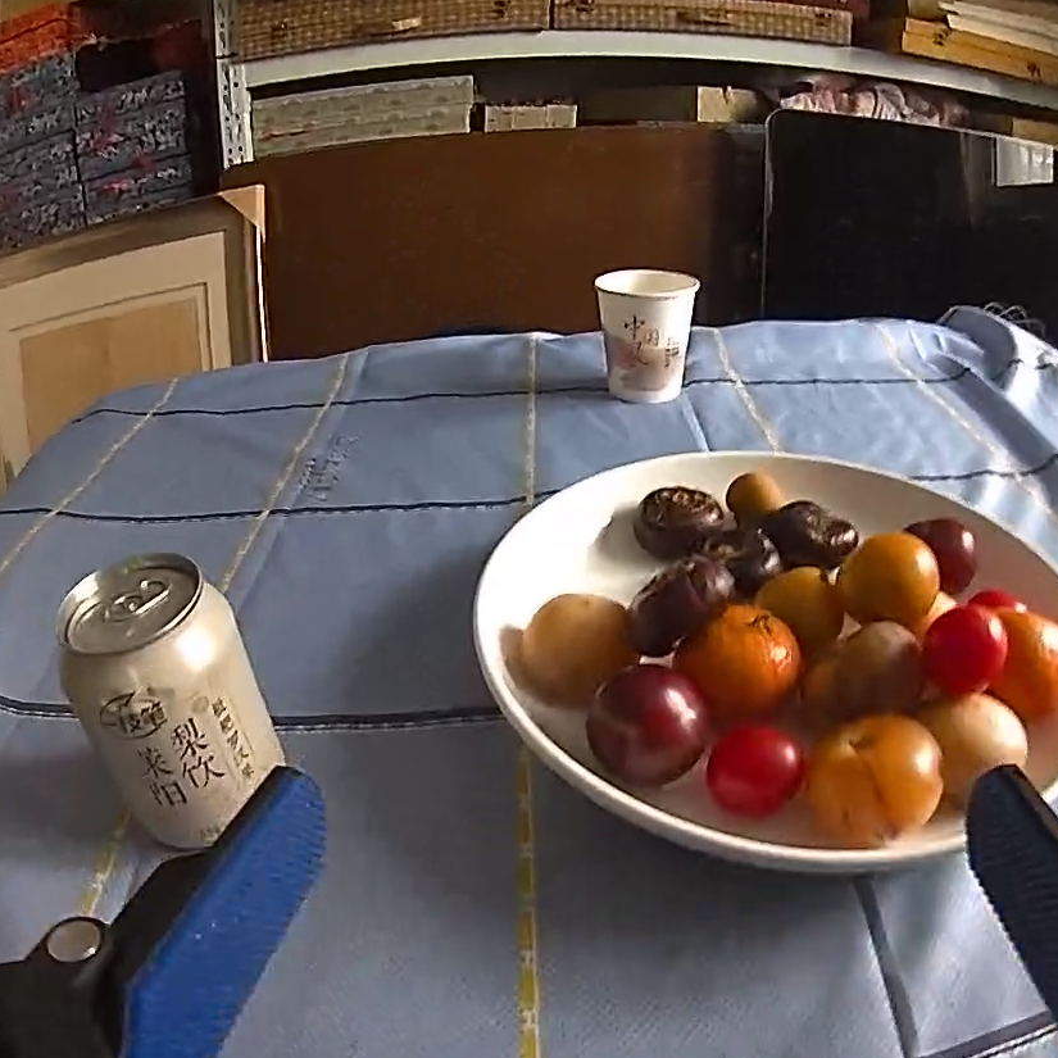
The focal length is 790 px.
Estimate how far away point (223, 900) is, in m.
0.078
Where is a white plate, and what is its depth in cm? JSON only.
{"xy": [573, 541], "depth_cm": 36.2}
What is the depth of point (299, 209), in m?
1.168
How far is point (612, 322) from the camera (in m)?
0.532
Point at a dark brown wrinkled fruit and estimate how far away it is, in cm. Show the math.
Position in the image: (694, 587)
Edges: (631, 639), (725, 565)
Size in the image = sqrt((725 - 631)**2 + (639 - 565)**2) = 120 px
Physical size ~ 4.2 cm
Depth = focal length * physical size / size in the image = 790 * 4.2 / 120 = 27.6 cm
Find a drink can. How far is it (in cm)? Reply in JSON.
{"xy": [153, 658], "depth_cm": 19.8}
